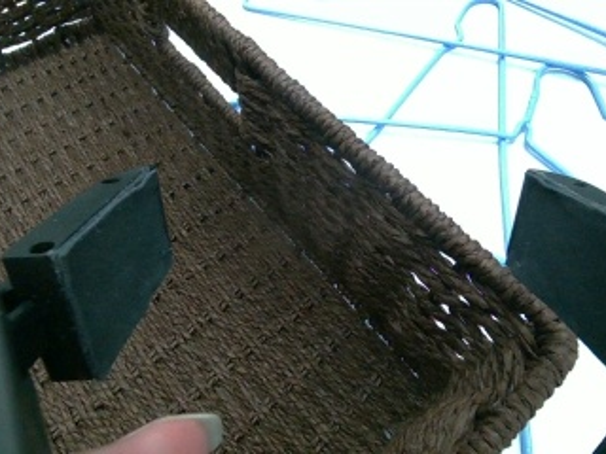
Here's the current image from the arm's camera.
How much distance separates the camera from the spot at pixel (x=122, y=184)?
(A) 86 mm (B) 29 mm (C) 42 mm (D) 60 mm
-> (A)
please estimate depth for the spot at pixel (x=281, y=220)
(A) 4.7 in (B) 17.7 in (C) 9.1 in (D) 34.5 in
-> (C)
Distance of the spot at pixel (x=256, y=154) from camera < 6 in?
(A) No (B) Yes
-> (A)
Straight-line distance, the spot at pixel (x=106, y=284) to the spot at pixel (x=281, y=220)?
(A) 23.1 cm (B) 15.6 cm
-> (B)
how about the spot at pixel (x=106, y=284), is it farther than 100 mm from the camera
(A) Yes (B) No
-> (B)
